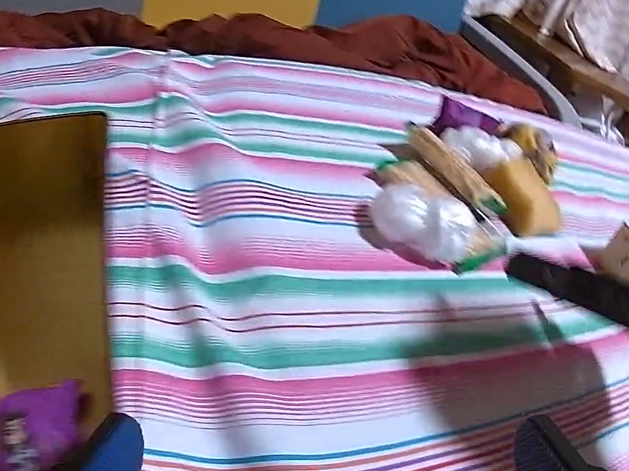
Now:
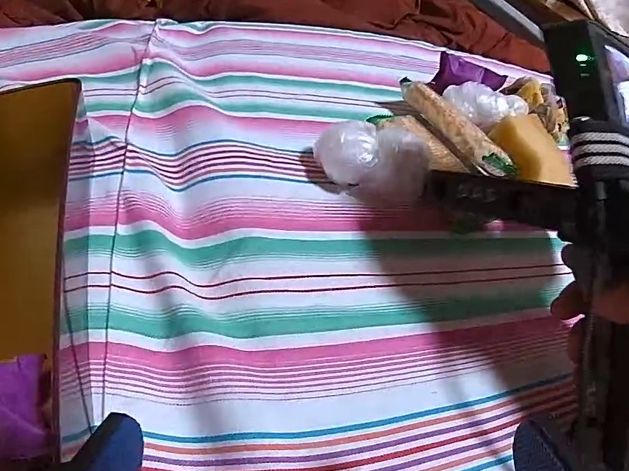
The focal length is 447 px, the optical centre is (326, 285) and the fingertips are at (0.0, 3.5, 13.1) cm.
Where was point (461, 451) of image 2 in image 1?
[470, 469]
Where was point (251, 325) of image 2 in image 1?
[275, 357]
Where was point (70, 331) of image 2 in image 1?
[103, 358]
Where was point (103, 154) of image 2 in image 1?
[125, 186]
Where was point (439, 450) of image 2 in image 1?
[450, 469]
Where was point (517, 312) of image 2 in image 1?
[519, 346]
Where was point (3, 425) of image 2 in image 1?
[54, 447]
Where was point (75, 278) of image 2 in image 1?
[105, 308]
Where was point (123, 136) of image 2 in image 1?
[144, 169]
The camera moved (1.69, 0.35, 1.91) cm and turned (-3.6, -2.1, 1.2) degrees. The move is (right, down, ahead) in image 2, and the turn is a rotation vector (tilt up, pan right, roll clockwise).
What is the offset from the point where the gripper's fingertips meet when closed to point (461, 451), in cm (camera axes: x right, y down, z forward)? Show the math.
In image 1: (470, 469)
Lens distortion: too large to triangulate
Depth by eye ≈ 17.9 cm
Right of the camera ≈ 5.9 cm
Down from the camera ≈ 7.2 cm
From the fingertips = (right, down, depth) − fingertips = (5.9, 7.2, 17.9) − (0.0, 3.5, 13.1) = (5.9, 3.7, 4.8) cm
Between the fingers? no
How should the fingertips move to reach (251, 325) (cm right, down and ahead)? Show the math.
In image 1: (275, 357)
Lens distortion: small
With the camera's turn undone = (275, 357) rotated by (3.6, 2.1, -1.2) degrees = (293, 329)
Disparity in x = 293 − 251 = 42 px
Pixels from centre = 293 − 326 = -33 px
Depth = (focal length × move right − pixels from centre × move ahead) ÷ disparity = (447 × 1.69 − (-33) × 1.91) ÷ 42 = (755.43 − (-63.03)) ÷ 42 = 818.46 ÷ 42 = 19.5 cm
Right of the camera = (x − centre x) × depth ÷ focal length = (251 − 326) × 19.5 ÷ 447 = -3.3 cm
Down from the camera = (y − centre y) × depth ÷ focal length = (325 − 285) × 19.5 ÷ 447 = 1.7 cm
From the fingertips = (right, down, depth) − fingertips = (-3.3, 1.7, 19.5) − (0.0, 3.5, 13.1) = (-3.3, -1.8, 6.4) cm
Between the fingers? no
